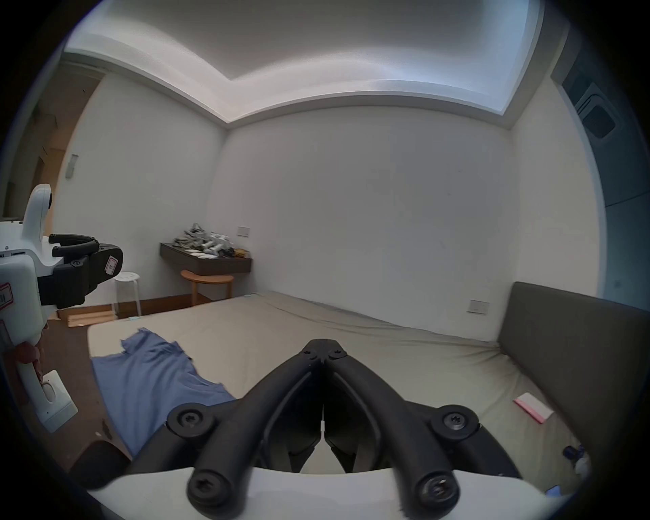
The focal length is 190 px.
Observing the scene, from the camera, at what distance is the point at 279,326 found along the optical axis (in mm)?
1031

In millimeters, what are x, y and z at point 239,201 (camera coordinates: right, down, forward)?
(-930, -631, 1886)

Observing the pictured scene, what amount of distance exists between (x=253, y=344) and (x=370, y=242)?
1051 mm

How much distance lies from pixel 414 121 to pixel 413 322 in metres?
1.648

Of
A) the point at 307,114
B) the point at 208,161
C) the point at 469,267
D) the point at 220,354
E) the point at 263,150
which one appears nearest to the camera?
the point at 220,354

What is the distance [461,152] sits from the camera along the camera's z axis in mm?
1123

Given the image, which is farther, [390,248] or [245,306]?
[390,248]

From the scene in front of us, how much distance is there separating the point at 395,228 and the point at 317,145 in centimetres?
103.3

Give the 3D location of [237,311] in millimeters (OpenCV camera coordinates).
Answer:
(-551, 321, 1102)

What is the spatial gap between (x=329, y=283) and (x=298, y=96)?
192.8cm

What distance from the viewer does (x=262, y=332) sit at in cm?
91.1

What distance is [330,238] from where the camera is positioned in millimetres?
1526

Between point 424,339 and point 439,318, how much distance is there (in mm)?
242

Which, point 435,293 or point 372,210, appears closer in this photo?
point 435,293

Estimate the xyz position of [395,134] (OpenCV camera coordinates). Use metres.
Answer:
(0.587, -1.048, 1.311)

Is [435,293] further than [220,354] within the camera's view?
Yes

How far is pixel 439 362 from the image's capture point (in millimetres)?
811

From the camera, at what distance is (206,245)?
5.245ft

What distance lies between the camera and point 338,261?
4.940 ft

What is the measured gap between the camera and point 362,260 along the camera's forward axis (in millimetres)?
1434

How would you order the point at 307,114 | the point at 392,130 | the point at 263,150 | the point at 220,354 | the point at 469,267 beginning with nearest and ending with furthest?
1. the point at 220,354
2. the point at 469,267
3. the point at 392,130
4. the point at 307,114
5. the point at 263,150

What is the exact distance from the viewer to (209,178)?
202.7cm

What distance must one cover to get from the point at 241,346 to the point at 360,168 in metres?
1.466
